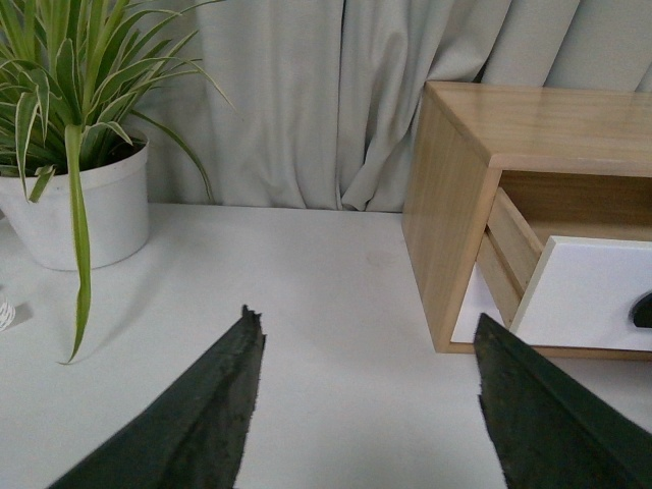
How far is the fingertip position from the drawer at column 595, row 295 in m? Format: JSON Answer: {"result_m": 0.202}
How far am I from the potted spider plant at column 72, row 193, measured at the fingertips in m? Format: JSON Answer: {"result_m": 0.343}
